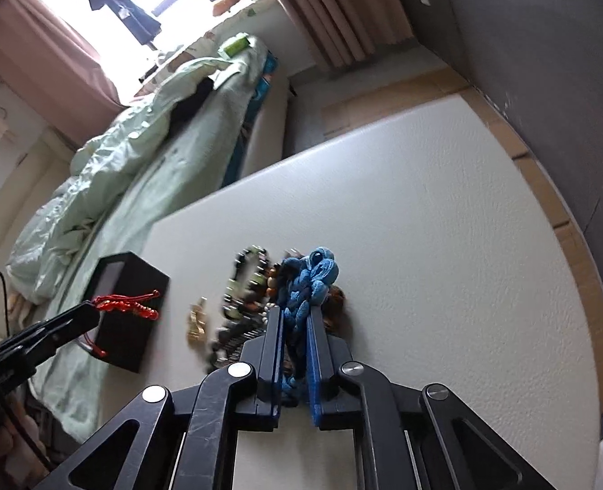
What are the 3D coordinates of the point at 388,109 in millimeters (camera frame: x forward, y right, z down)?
(987, 355, -544)

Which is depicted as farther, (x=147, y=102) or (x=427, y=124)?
(x=147, y=102)

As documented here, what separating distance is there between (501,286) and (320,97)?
4.764 feet

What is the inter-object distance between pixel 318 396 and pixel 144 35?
2444 mm

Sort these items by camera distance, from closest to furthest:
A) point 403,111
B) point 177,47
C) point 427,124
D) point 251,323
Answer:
point 251,323 < point 427,124 < point 403,111 < point 177,47

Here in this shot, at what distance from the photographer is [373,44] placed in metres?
1.198

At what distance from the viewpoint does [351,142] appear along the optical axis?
0.246 meters

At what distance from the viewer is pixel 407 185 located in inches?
7.34

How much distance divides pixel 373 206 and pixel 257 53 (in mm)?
1247

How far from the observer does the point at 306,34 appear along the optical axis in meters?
1.161

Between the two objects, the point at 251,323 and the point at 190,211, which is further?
the point at 190,211

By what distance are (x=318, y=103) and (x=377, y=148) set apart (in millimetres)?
1252

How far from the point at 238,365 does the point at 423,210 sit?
0.148 m

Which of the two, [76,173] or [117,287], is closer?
[117,287]

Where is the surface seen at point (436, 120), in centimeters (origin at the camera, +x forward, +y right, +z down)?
(20.3, 11.8, -10.8)

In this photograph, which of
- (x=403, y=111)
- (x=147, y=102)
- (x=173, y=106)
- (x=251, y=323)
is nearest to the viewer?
(x=251, y=323)

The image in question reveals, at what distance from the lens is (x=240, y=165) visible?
714 mm

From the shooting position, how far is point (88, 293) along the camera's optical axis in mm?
269

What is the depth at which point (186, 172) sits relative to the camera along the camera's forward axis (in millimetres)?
502

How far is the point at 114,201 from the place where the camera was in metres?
0.657

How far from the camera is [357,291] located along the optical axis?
0.165m

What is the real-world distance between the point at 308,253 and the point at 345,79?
147.1cm

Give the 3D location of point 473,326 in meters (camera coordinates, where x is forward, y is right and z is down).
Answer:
(0.116, 0.087, 0.041)
